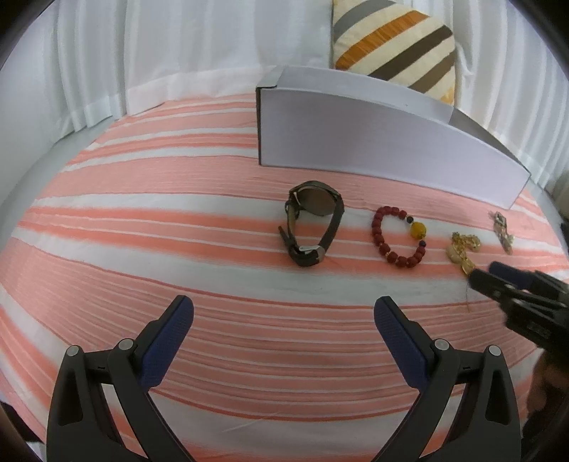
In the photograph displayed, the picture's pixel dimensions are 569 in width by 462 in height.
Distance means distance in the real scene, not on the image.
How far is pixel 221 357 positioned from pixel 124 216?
0.598 feet

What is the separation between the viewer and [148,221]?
0.626 ft

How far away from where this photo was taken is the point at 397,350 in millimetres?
75

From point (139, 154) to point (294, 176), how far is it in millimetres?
258

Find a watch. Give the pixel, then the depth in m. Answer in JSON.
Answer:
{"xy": [313, 227], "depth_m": 0.194}

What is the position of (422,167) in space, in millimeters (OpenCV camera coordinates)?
(182, -88, 234)

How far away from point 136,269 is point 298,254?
0.14 metres

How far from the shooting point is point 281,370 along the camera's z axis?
116 millimetres

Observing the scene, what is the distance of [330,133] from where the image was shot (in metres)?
0.22

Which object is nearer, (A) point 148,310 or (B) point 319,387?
(B) point 319,387

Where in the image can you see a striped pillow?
(391, 43)

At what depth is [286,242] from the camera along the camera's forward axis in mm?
168

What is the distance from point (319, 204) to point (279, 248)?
0.172ft

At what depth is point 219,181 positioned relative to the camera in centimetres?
23.4

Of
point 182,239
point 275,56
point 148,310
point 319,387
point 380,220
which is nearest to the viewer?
point 319,387

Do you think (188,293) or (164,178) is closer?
(188,293)

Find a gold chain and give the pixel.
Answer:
(462, 249)

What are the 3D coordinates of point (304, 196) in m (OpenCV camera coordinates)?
(0.019, -0.034, 0.188)

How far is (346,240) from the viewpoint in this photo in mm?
186

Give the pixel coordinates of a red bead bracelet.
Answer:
(398,236)

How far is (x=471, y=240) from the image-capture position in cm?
19.1

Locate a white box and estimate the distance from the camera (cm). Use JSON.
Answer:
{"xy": [373, 142], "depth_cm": 22.0}

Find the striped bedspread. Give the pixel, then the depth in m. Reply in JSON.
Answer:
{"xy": [178, 220], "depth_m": 0.192}
